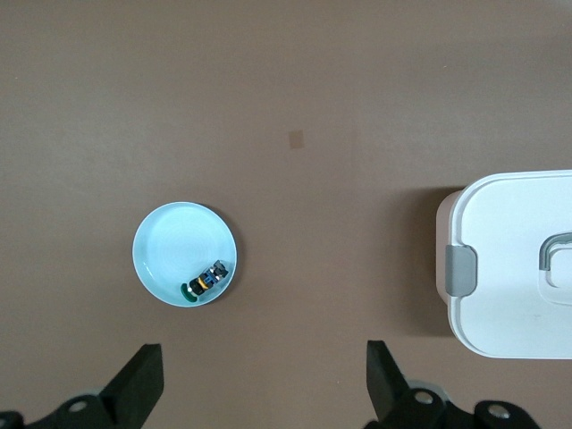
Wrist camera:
distance camera to the surface at [138, 108]:
60 centimeters.
distance camera to the surface at [546, 98]:
55 centimeters.
distance camera to the surface at [214, 298]:
59 centimeters.
distance camera to the surface at [180, 179]:
60 centimeters.
distance camera to the surface at [221, 109]:
59 centimeters.
distance camera to the surface at [21, 339]:
66 centimeters.
range the surface at [180, 179] to the surface at [221, 109]:
14 centimeters.
depth at the surface at [56, 242]:
63 centimeters.
